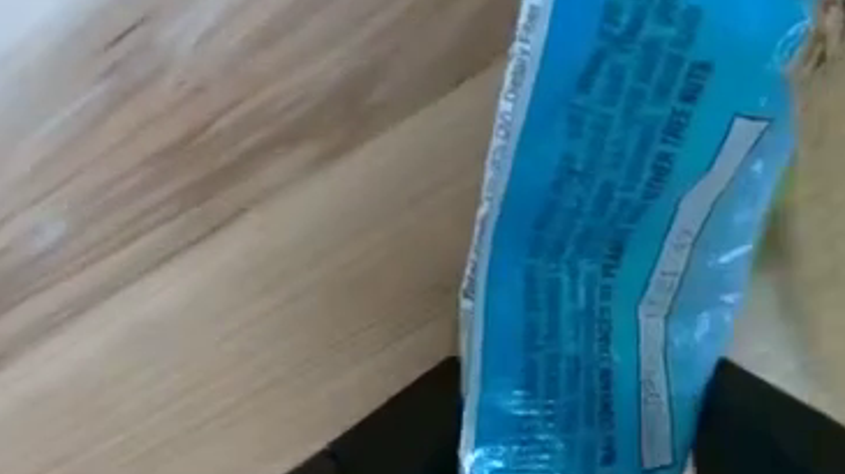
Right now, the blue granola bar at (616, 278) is 3.4cm from the gripper tips.
